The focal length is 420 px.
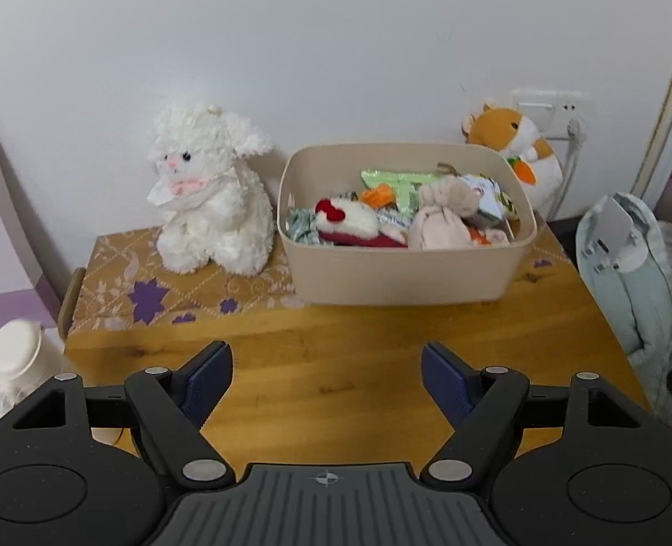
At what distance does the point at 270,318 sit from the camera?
20.50 inches

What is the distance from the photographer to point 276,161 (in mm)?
582

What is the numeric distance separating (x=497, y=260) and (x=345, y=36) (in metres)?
0.346

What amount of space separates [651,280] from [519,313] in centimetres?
37.1

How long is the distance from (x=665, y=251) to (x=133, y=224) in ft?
3.149

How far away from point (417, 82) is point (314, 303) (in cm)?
34.9

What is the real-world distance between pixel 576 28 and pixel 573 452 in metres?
0.622

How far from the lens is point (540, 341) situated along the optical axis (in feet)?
1.589

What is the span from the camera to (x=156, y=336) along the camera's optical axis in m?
0.499

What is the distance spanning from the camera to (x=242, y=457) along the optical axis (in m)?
0.397

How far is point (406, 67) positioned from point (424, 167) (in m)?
0.150

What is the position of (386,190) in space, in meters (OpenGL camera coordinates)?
(0.067, 0.111, -0.552)

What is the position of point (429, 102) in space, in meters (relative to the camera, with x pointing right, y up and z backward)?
(0.144, 0.256, -0.584)

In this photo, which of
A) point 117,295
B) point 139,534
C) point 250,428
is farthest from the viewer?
point 117,295

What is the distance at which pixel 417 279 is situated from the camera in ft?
1.607

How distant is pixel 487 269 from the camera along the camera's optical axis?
0.487 m

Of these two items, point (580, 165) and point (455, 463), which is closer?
point (455, 463)

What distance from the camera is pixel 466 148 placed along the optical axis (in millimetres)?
571

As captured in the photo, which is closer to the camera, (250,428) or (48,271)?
(250,428)

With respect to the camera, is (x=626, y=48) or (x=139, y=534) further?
(x=626, y=48)

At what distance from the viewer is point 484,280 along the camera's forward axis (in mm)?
499

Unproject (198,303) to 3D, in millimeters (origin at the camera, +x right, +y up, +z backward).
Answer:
(-183, -41, -535)

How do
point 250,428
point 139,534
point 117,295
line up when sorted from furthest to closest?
point 117,295
point 250,428
point 139,534
